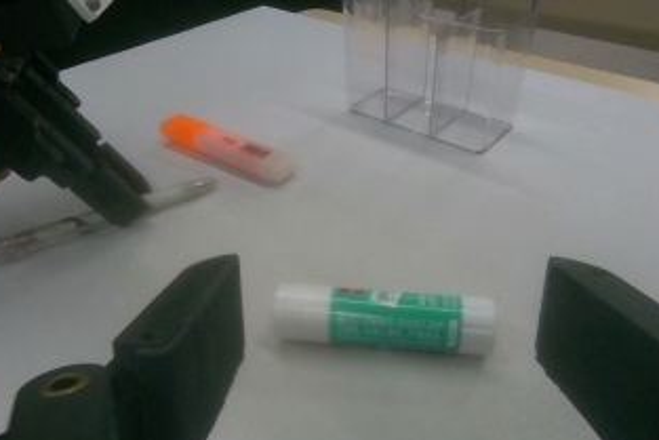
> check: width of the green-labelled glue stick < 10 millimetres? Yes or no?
No
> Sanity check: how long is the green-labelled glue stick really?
close to 94 millimetres
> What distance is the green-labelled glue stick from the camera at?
The green-labelled glue stick sits about 195 millimetres away.
